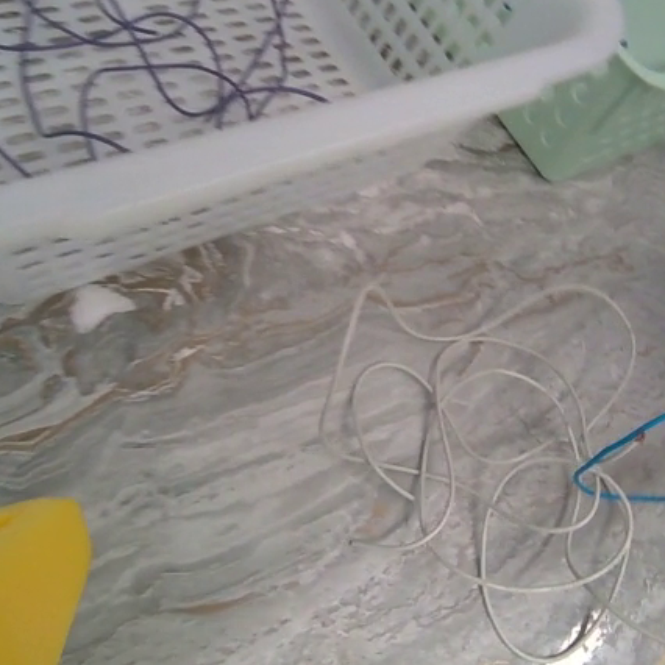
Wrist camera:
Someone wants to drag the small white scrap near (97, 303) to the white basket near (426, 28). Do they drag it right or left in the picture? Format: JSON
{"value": "right"}
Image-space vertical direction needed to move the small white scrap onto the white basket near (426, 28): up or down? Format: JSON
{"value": "up"}
